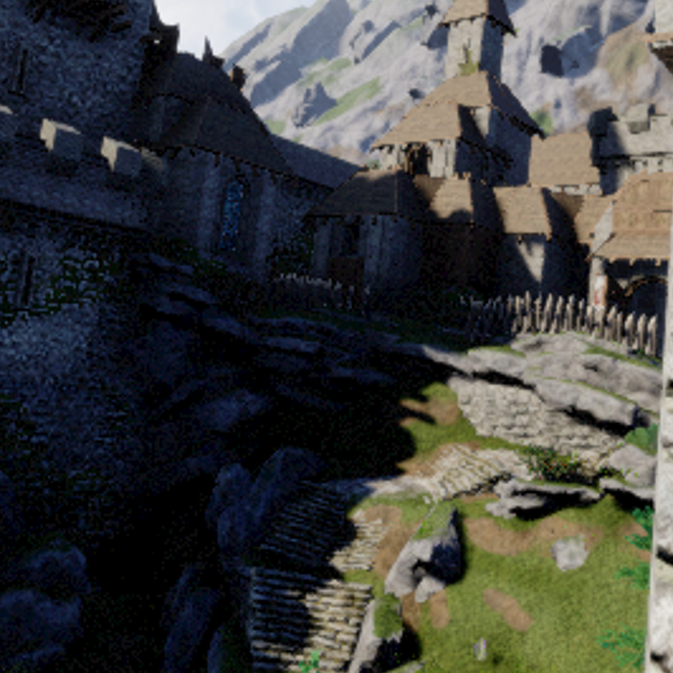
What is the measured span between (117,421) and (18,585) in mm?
8793

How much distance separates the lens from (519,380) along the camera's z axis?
3684cm

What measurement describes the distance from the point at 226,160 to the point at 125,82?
7567 millimetres

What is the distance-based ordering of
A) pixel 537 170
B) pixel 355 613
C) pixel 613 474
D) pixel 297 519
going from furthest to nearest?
pixel 537 170 > pixel 297 519 > pixel 613 474 > pixel 355 613

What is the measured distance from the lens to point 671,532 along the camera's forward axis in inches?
99.4

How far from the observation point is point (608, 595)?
2563 centimetres

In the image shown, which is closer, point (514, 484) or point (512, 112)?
point (514, 484)

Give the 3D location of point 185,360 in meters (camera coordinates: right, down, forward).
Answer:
(-7.10, 0.87, 37.81)

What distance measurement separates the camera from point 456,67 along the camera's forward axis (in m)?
57.8

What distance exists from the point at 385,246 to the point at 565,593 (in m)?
23.4

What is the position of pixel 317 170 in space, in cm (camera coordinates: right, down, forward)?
(-160, -1317, 6162)

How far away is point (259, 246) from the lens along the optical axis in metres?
41.6

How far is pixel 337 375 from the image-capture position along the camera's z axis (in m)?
38.4

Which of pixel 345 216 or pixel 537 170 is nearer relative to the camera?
pixel 345 216

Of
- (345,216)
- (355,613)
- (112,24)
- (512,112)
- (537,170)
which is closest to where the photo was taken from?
(355,613)

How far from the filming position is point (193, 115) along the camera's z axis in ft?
131

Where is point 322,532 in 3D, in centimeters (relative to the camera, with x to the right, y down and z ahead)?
(-65, 704, 3174)

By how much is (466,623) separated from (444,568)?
203 centimetres

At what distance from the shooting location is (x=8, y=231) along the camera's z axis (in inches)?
1249

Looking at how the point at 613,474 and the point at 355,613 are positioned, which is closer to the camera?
the point at 355,613

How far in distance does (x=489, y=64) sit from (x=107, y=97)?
29.6m

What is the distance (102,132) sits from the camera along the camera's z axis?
40.6 m

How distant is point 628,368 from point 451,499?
946 centimetres
